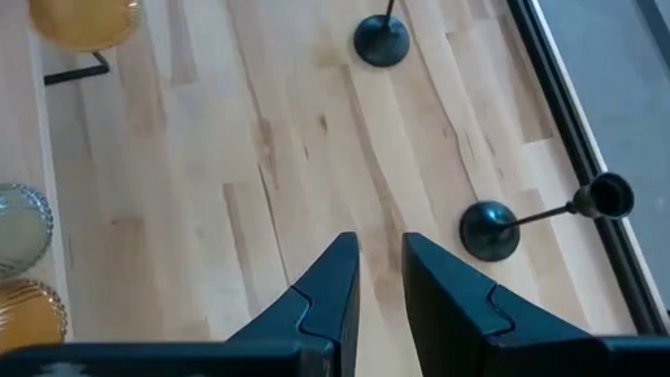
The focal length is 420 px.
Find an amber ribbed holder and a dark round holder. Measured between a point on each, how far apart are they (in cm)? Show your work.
Amber ribbed holder: at (83, 3), depth ≈ 26.6 cm
Dark round holder: at (381, 35), depth ≈ 50.7 cm
Difference across the image ≈ 21.6 cm
Depth difference = 50.7 − 26.6 = 24.1 cm
Distance = √(difference across the image² + depth difference²) = √(21.6² + 24.1²) = 32.4 cm
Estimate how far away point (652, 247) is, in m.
1.36
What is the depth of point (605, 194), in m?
0.28
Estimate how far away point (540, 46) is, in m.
0.52
